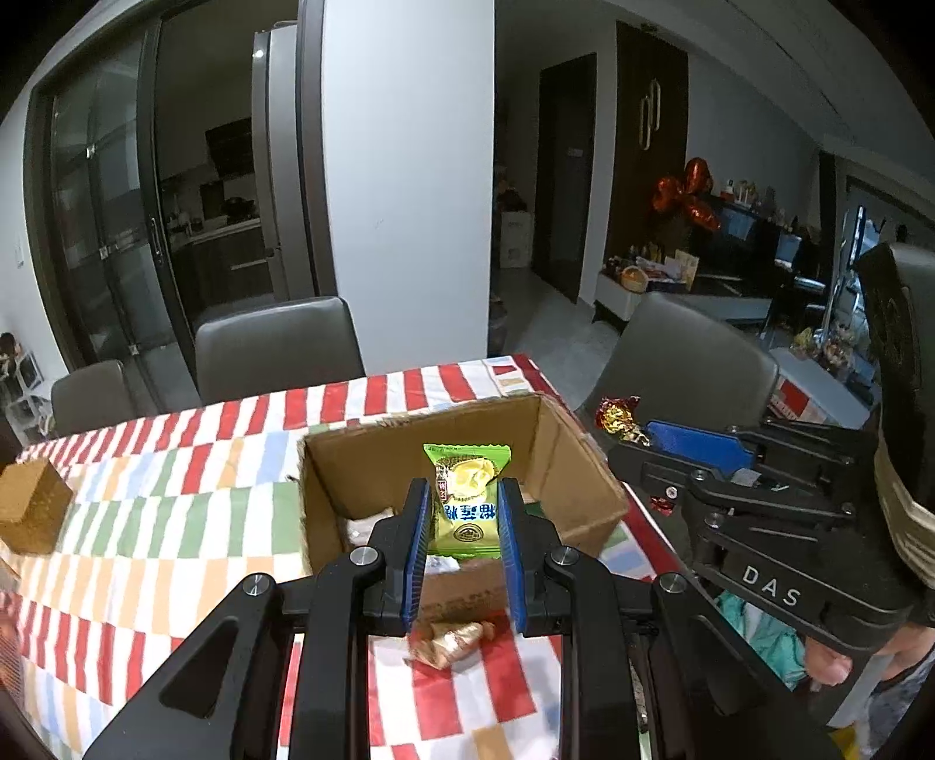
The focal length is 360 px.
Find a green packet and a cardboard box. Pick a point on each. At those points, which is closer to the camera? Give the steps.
Green packet: at (466, 470), depth ≈ 11.7 cm
Cardboard box: at (355, 470), depth ≈ 32.6 cm
Compare the depths: 11.7 < 32.6
Answer: green packet
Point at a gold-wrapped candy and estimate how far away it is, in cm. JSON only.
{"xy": [436, 645], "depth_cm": 24.2}
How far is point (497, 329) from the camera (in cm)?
198.0
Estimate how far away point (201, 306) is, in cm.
271.5
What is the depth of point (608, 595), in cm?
6.3
